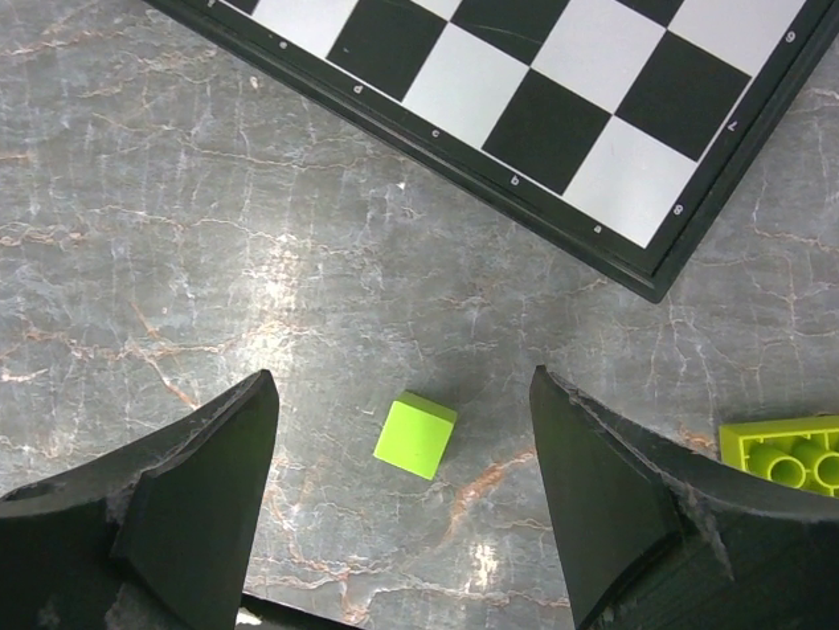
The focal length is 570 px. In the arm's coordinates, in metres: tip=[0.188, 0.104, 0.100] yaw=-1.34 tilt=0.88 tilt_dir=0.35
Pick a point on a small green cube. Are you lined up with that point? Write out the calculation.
Small green cube: pixel (413, 440)
Where the gripper would land if lowered straight down: (435, 355)
Offset right in the image ≈ -0.006 m
Offset up in the image ≈ -0.031 m
Image right, in the arm's axes = (cos(yaw), sin(yaw)) = (cos(-1.34), sin(-1.34)) = (0.229, -0.973)
Image up, in the arm's axes = (-sin(yaw), cos(yaw)) = (0.973, 0.229)
Move = offset right × image right + offset up × image up = -0.006 × (0.229, -0.973) + (-0.031) × (0.973, 0.229) = (-0.032, -0.001) m
Goal = tip + move = (0.188, 0.104) + (-0.032, -0.001) = (0.156, 0.103) m
Distance to move = √((-0.032)² + (-0.001)²) = 0.032 m
Lined up (within 0.02 m)? 0.032 ≥ 0.02, so no
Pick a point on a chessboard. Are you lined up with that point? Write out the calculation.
Chessboard: pixel (592, 109)
Where the gripper would land if lowered straight down: (435, 355)
Offset right in the image ≈ 0.060 m
Offset up in the image ≈ 0.093 m
Image right, in the arm's axes = (cos(yaw), sin(yaw)) = (cos(-1.34), sin(-1.34)) = (0.229, -0.973)
Image up, in the arm's axes = (-sin(yaw), cos(yaw)) = (0.973, 0.229)
Move = offset right × image right + offset up × image up = 0.060 × (0.229, -0.973) + 0.093 × (0.973, 0.229) = (0.104, -0.037) m
Goal = tip + move = (0.188, 0.104) + (0.104, -0.037) = (0.292, 0.067) m
Distance to move = √(0.104² + (-0.037)²) = 0.110 m
Lined up (within 0.02 m)? 0.110 ≥ 0.02, so no
